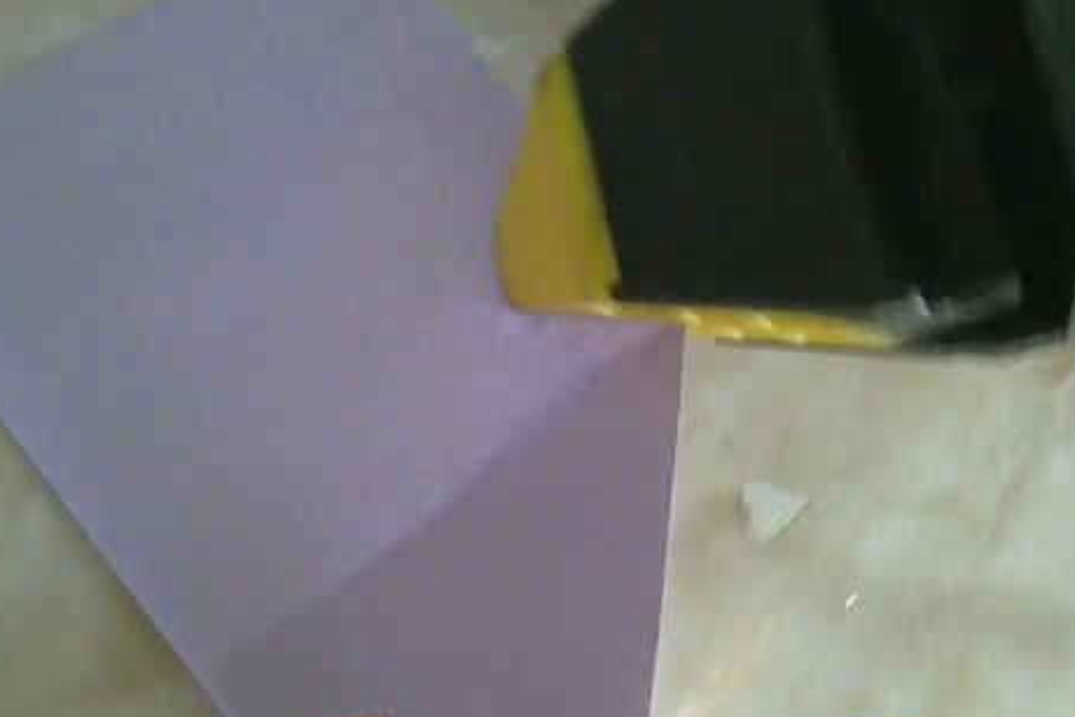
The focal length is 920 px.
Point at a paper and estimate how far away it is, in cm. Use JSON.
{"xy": [197, 241], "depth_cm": 16.4}
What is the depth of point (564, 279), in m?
0.130
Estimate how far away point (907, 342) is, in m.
0.128
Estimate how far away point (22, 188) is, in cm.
15.4
